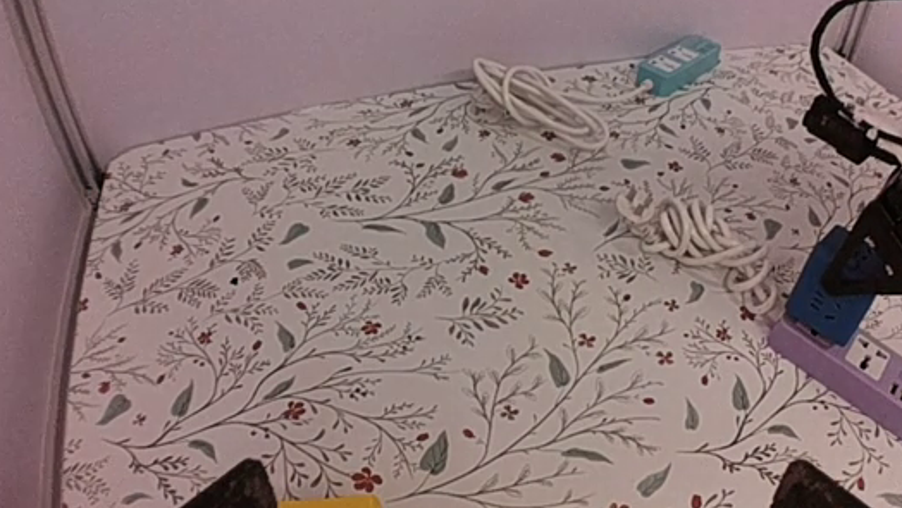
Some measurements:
1. Judging by the camera image, is 'the gripper is not to the left of the purple power strip' true or false?
false
2. Suppose a sheet of paper hides the photo's left half. Would most of the purple power strip be hidden?
no
